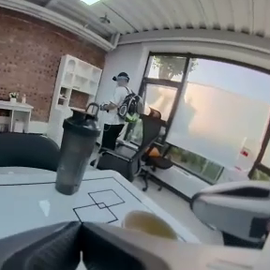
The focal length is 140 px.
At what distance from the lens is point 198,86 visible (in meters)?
2.858

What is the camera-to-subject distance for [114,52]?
11.651ft

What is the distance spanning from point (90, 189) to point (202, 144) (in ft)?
8.981

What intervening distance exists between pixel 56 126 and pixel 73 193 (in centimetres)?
262.5

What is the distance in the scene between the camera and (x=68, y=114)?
8.445ft

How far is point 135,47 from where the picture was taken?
3.237 meters

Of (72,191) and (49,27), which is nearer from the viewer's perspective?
(72,191)

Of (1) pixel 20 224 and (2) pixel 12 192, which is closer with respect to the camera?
(1) pixel 20 224

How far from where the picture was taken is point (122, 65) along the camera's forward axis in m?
3.397

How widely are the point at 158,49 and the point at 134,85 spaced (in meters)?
0.999

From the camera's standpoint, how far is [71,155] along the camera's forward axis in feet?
0.974

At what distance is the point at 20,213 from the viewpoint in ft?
0.626

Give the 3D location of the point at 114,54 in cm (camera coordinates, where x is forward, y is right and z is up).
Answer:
(352.7, -40.1, 209.2)

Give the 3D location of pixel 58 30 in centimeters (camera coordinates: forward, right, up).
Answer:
(243.5, -141.9, 235.5)

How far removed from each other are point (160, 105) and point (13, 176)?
3196 millimetres

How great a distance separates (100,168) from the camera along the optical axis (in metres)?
1.418

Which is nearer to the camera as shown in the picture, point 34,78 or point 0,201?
point 0,201

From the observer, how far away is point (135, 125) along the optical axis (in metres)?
3.476

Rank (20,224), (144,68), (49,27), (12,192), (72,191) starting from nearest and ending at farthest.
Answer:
(20,224), (12,192), (72,191), (49,27), (144,68)

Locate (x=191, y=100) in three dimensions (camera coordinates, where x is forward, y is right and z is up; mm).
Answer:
(2919, 1128, 683)

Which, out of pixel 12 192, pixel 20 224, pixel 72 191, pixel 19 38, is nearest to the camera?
pixel 20 224

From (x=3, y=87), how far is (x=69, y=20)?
74.26 inches

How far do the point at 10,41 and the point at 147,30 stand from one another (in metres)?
2.807
